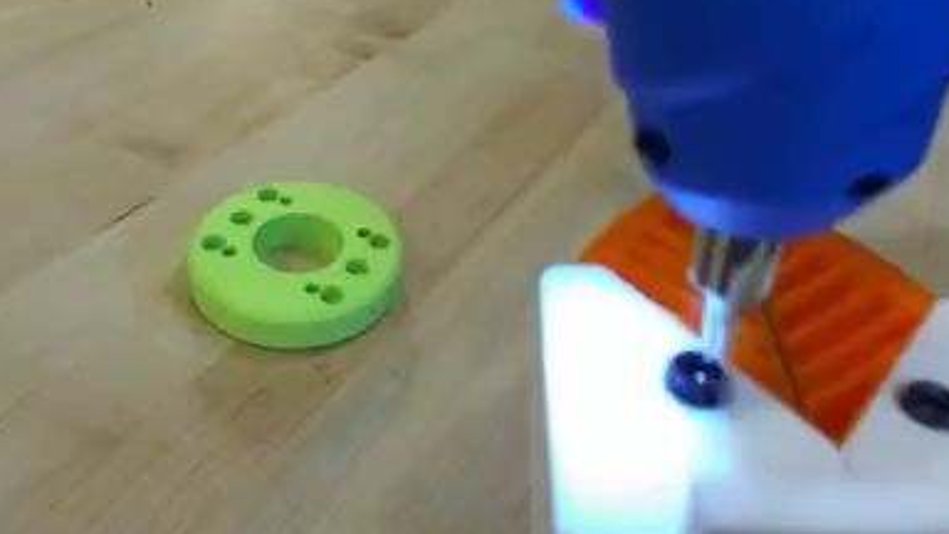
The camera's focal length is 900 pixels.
the green disc breadth: 8 centimeters
